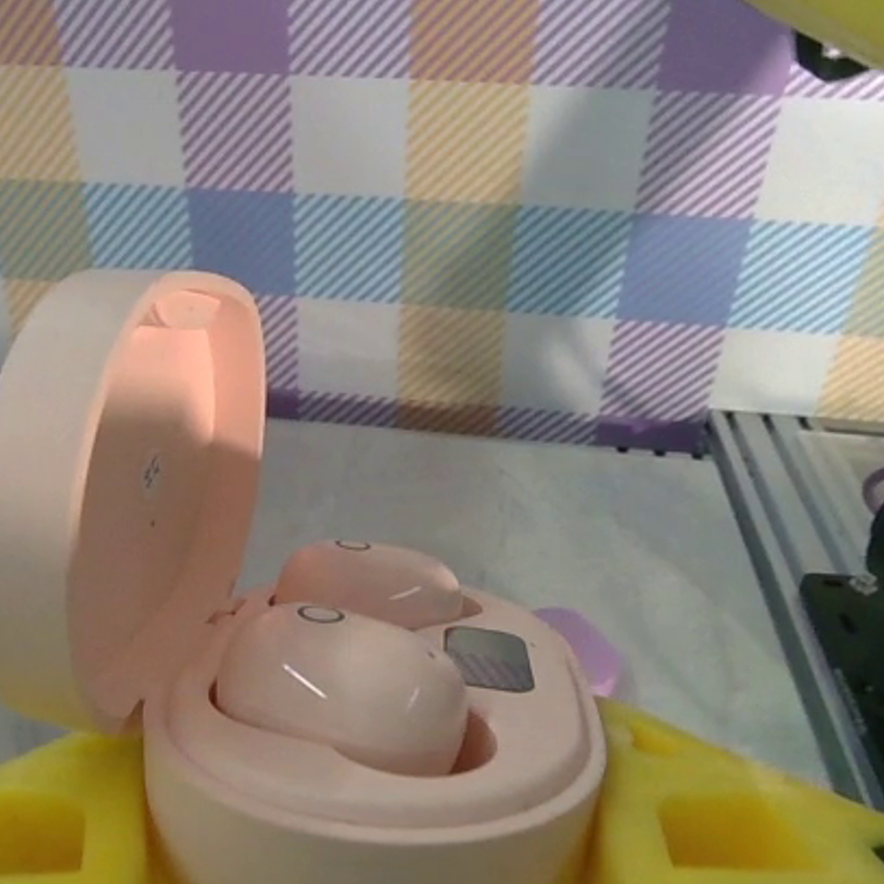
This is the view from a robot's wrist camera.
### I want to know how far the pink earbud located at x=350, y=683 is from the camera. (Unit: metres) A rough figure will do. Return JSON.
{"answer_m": 0.06}

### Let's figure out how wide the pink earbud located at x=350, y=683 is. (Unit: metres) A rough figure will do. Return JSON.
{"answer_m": 0.01}

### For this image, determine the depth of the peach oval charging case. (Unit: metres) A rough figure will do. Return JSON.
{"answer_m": 0.06}

